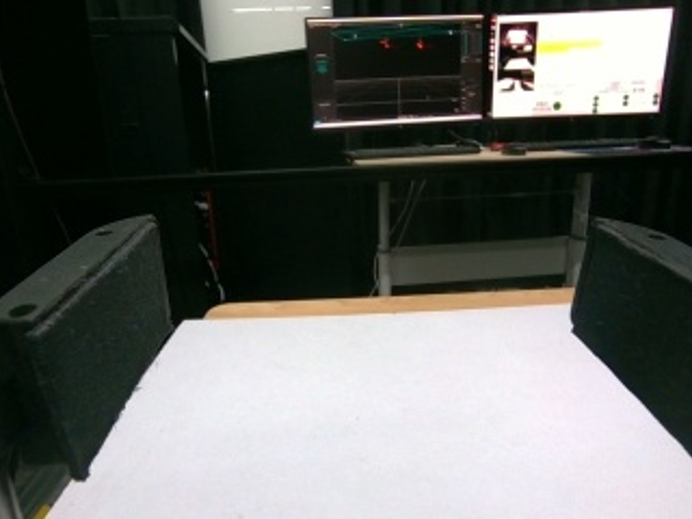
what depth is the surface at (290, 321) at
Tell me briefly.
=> Somewhere near 0.45 meters.
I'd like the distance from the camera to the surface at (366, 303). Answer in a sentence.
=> Its depth is about 0.53 meters.
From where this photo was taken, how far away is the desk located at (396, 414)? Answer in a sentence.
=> It's 0.30 meters away.
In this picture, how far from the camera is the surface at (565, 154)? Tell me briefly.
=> 1.43 meters.
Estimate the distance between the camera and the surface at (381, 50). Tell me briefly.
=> 1.68 meters.
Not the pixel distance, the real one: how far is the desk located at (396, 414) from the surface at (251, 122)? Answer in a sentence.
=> It's about 1.94 meters.
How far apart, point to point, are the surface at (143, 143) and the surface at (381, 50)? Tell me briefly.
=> Around 0.88 meters.
